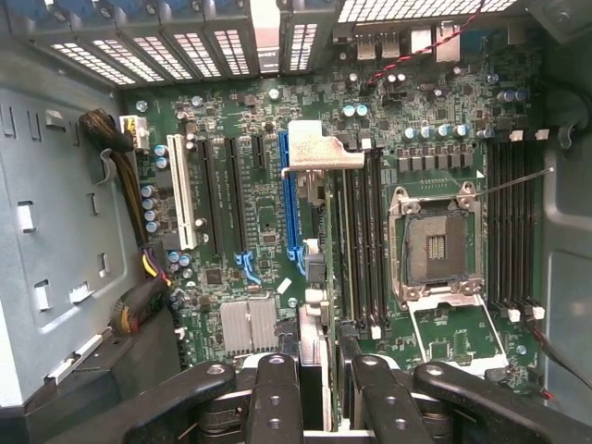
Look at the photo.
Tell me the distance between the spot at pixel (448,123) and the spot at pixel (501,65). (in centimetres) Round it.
Roughly 6 cm
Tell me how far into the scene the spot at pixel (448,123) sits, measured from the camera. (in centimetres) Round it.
Roughly 28 cm
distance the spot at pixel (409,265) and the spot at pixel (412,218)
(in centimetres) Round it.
Roughly 4 cm
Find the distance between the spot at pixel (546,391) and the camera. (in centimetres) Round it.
Roughly 31 cm
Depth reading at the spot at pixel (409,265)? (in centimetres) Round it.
Roughly 30 cm
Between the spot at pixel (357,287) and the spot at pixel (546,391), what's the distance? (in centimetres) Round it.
Roughly 19 cm
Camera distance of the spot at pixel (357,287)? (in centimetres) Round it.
Roughly 30 cm
